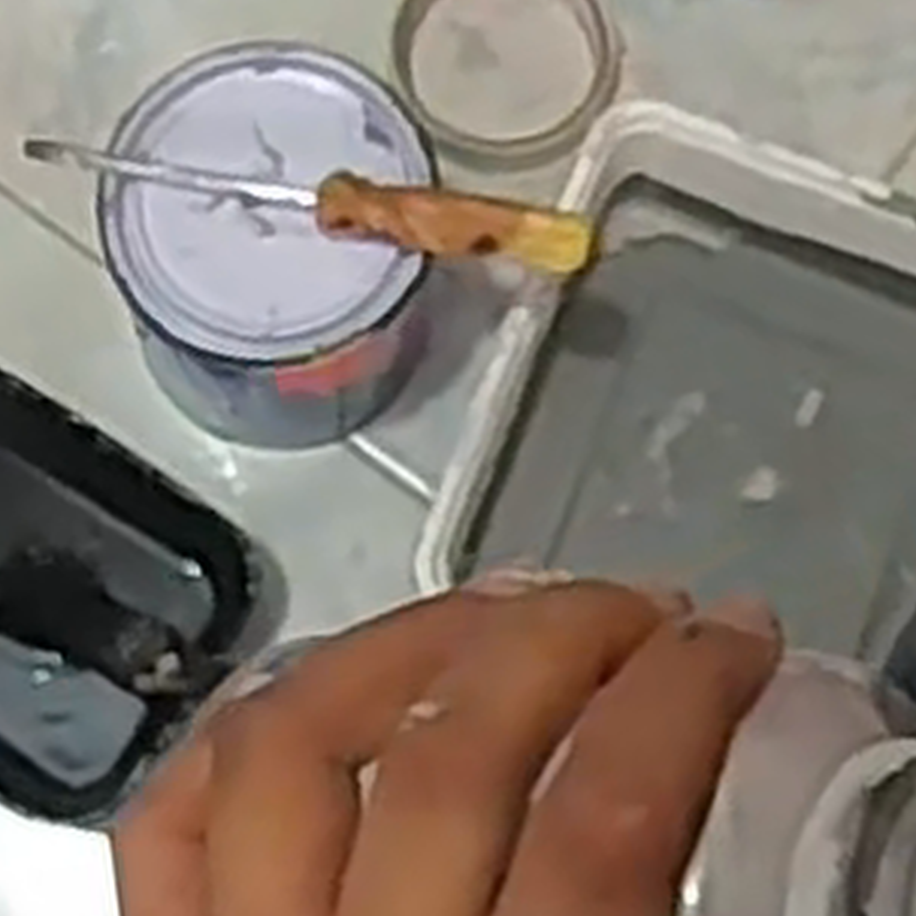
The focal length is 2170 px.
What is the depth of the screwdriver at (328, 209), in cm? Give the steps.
Opposite edges: (24, 149), (591, 250)
Actual size across the view ≈ 18.3 cm
Size in pixels = √((591 − 24)² + (250 − 149)²) = 576 px
Depth = focal length × actual size / size in pixels = 2170 × 18.3 / 576 = 68.9 cm
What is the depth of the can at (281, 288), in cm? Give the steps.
Opposite edges: (266, 41), (266, 451)
Actual size across the view ≈ 14.3 cm
Size in pixels = 451 − 41 = 410 px
Depth = focal length × actual size / size in pixels = 2170 × 14.3 / 410 = 75.7 cm
